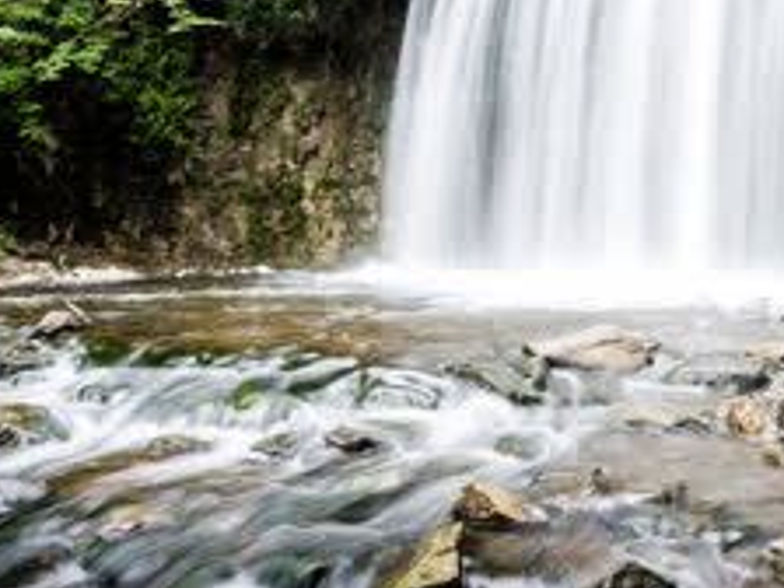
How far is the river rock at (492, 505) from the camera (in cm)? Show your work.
Edge pixels: (452, 504), (533, 515)
Real size ≈ 27.4 cm
Size in the image = √((533 − 452)² + (515 − 504)²) = 82 px
Focal length ≈ 1020 px
Depth = focal length × real size ÷ size in the image = 1020 × 27.4 ÷ 82 = 340.8 cm
